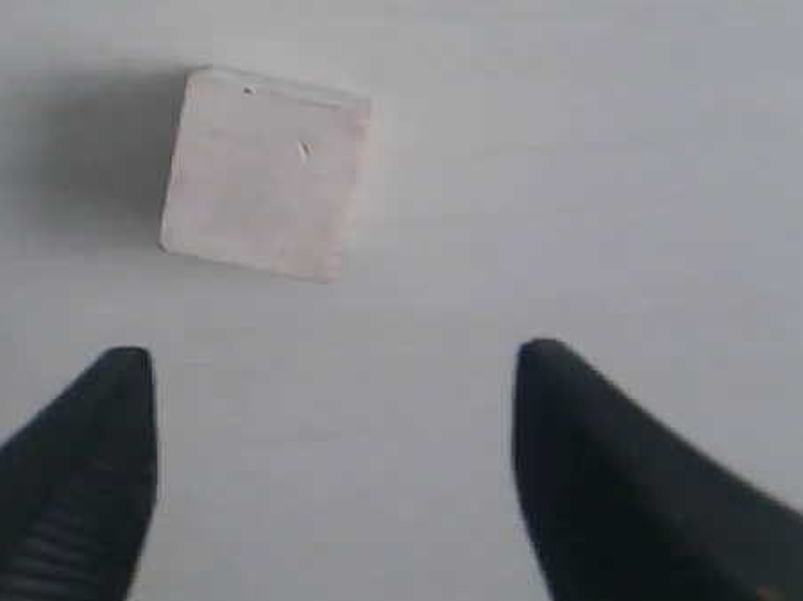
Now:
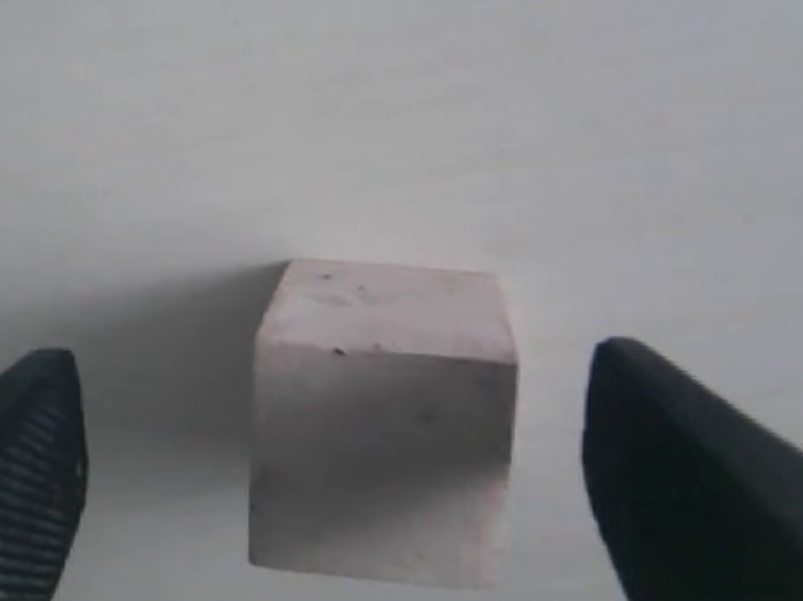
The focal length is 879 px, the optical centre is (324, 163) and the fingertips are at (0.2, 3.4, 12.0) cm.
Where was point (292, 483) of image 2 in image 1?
[199, 188]
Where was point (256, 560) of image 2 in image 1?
[164, 245]
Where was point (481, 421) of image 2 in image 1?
[341, 153]
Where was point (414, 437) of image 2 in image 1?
[292, 162]
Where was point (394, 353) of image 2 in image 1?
[285, 97]
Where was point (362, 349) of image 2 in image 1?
[264, 92]
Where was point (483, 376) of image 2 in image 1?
[346, 120]
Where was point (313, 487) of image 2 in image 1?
[214, 192]
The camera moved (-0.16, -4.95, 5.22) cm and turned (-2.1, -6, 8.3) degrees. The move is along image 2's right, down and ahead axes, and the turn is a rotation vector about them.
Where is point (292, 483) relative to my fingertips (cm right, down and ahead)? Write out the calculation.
Same point in image 1: (199, 188)
Lens distortion: small
Without the rotation = (199, 188) rotated by (2.1, 6, -8.3) degrees = (294, 167)
Shift in y = 167 - 483 = -316 px
Pixels from centre = 167 - 163 = 4 px
Depth = (focal length * move down - pixels from centre * move ahead) / shift = (879 * (-4.95) - 4 * 5.22) / (-316) = (-4351.05 - 20.88) / (-316) = -4371.93 / (-316) = 13.8 cm
Right of the camera = (x - centre x) * depth / focal length = (292 - 324) * 13.8 / 879 = -0.5 cm
Down from the camera = (y - centre y) * depth / focal length = (483 - 163) * 13.8 / 879 = 5.0 cm
From the fingertips = (right, down, depth) - fingertips = (-0.5, 5.0, 13.8) - (0.2, 3.4, 12.0) = (-0.7, 1.6, 1.8) cm
Would the fingertips close on that exact spot? no
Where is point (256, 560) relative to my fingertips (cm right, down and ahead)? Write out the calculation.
Same point in image 1: (164, 245)
Lens distortion: small
Without the rotation = (164, 245) rotated by (2.1, 6, -8.3) degrees = (269, 227)
Shift in y = 227 - 560 = -333 px
Pixels from centre = 227 - 163 = 64 px
Depth = (focal length * move down - pixels from centre * move ahead) / shift = (879 * (-4.95) - 64 * 5.22) / (-333) = (-4351.05 - 334.08) / (-333) = -4685.13 / (-333) = 14.1 cm
Right of the camera = (x - centre x) * depth / focal length = (256 - 324) * 14.1 / 879 = -1.1 cm
Down from the camera = (y - centre y) * depth / focal length = (560 - 163) * 14.1 / 879 = 6.4 cm
From the fingertips = (right, down, depth) - fingertips = (-1.1, 6.4, 14.1) - (0.2, 3.4, 12.0) = (-1.3, 3.0, 2.1) cm
Would the fingertips close on that exact spot? no
